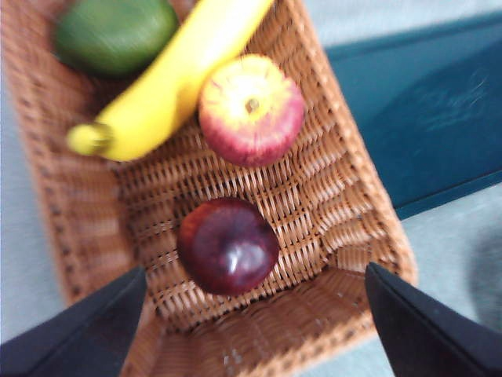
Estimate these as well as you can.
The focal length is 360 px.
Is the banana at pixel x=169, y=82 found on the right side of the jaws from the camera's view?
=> No.
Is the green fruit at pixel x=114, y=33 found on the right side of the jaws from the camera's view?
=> No.
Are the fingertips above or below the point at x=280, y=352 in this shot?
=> Above.
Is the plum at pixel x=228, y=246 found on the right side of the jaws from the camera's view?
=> No.
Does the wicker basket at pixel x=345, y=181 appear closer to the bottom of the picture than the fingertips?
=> No.
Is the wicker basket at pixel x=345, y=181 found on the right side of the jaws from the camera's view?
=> Yes.
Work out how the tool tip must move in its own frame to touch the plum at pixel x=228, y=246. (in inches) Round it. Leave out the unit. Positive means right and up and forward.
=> -1, -1, 3
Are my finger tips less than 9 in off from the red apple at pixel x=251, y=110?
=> Yes.
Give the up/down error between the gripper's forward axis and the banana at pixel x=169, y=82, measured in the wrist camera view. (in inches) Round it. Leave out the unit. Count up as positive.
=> 2
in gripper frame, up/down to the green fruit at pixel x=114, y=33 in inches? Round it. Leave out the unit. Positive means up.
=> 3
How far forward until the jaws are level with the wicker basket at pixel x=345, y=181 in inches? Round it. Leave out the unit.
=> 5
